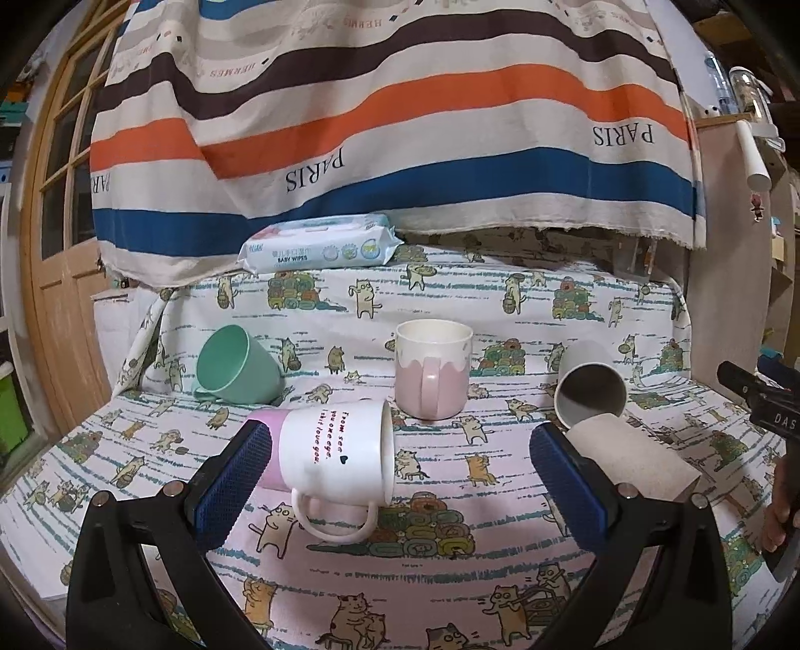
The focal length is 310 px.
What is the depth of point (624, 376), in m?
0.428
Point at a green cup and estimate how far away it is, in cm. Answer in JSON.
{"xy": [248, 364], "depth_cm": 32.0}
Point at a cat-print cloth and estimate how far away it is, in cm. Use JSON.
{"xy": [473, 558], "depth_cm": 15.6}
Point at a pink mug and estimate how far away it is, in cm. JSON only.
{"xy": [431, 350], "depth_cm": 29.2}
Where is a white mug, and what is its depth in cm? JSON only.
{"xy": [334, 452], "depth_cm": 17.9}
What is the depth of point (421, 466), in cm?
25.2
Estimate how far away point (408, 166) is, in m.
0.398
